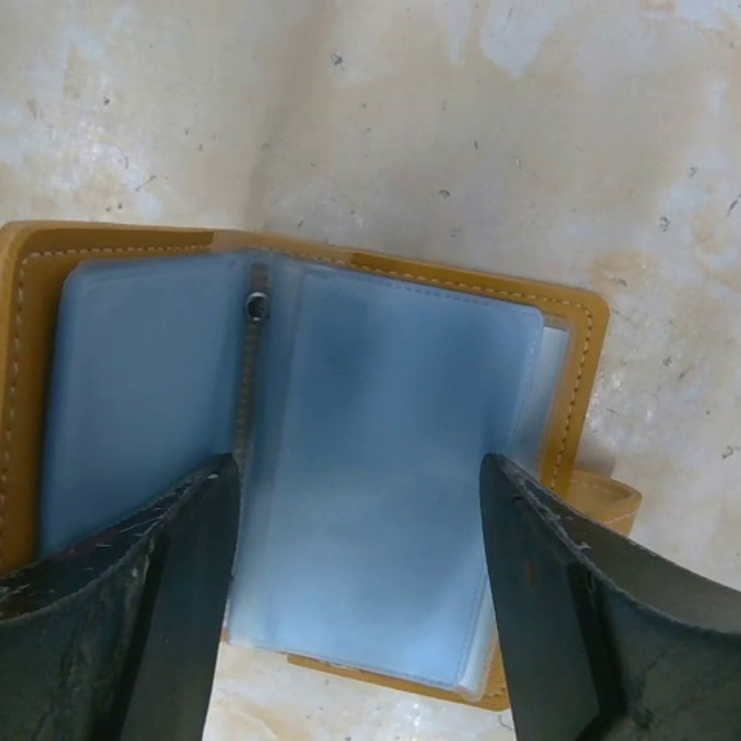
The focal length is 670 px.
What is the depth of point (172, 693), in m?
0.096
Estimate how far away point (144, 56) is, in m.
0.143
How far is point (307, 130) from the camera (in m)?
0.144
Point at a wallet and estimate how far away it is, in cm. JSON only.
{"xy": [355, 366], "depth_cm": 14.3}
